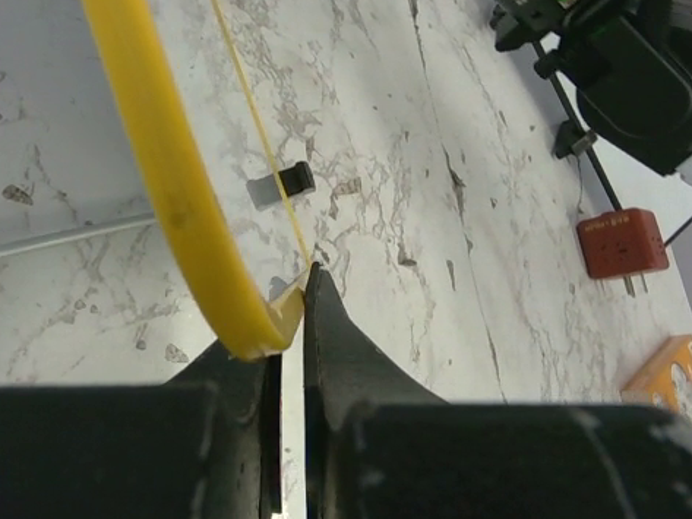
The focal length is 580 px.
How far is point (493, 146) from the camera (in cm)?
47.8
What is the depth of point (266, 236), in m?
0.281
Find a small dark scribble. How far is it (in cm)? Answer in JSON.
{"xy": [12, 193], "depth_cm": 20.5}
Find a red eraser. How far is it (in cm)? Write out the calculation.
Pixel: (621, 241)
Edge pixels: (615, 213), (629, 274)
Apparent span = √((629 − 615)² + (274 − 213)²) = 63 px
Physical span ≈ 5.7 cm
Depth = focal length × physical span / apparent span = 580 × 5.7 / 63 = 52.5 cm
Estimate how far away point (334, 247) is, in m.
0.311
